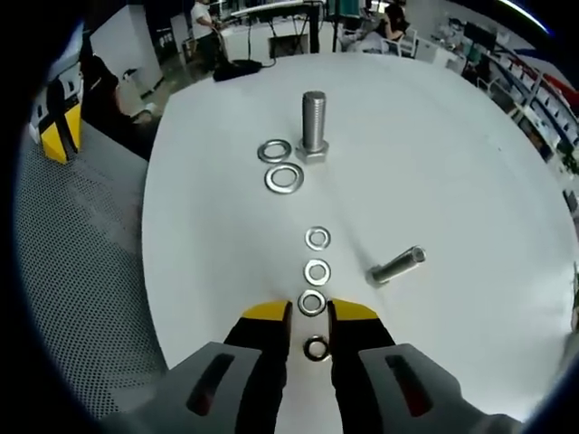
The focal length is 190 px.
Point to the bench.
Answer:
(470, 181)

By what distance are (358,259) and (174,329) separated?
16.3cm

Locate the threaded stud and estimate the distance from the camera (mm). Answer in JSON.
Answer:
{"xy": [313, 127], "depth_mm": 150}

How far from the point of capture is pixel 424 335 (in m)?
0.11

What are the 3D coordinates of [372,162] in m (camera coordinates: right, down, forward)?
(0.072, -0.057, 0.185)

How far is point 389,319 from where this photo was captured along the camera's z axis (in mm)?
116

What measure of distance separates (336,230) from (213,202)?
0.375 ft

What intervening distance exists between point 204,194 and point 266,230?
78 millimetres

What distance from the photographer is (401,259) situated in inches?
3.51

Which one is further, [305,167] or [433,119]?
[433,119]

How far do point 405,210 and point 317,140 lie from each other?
0.336 ft

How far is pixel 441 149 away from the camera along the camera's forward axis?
200mm

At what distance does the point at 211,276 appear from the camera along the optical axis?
13.4cm

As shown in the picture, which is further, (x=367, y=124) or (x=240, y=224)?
(x=367, y=124)

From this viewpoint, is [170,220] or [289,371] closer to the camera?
[289,371]

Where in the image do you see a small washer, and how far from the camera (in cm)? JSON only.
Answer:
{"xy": [316, 347], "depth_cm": 11.0}

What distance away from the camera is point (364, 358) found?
53mm

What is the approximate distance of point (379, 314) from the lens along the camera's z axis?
0.12 meters

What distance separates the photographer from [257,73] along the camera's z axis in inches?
12.59

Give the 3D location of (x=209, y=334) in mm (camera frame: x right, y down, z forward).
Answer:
(-71, 90, 112)
